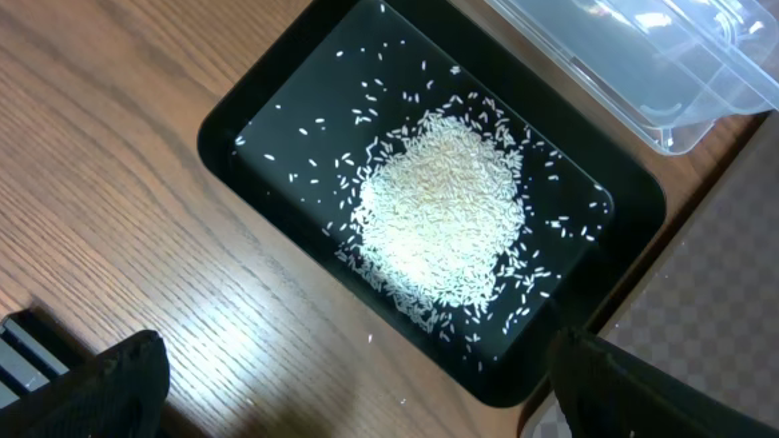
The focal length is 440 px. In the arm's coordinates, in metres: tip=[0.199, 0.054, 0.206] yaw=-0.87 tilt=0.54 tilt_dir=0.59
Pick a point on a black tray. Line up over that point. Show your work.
Black tray: at (377, 11)
Going straight down, the gripper lands at: (334, 269)
Gap right in the image ≈ 0.031 m
Gap up in the image ≈ 0.191 m
Image right, in the arm's axes = (cos(yaw), sin(yaw)) = (cos(-0.87), sin(-0.87)) = (0.645, -0.764)
Image up, in the arm's axes = (-sin(yaw), cos(yaw)) = (0.764, 0.645)
Move = gap right × image right + gap up × image up = 0.031 × (0.645, -0.764) + 0.191 × (0.764, 0.645) = (0.166, 0.100) m
Goal = tip + move = (0.199, 0.054) + (0.166, 0.100) = (0.365, 0.154) m
Distance to move = √(0.166² + 0.100²) = 0.194 m
Lined up already (within 0.02 m)? 0.194 ≥ 0.02, so no
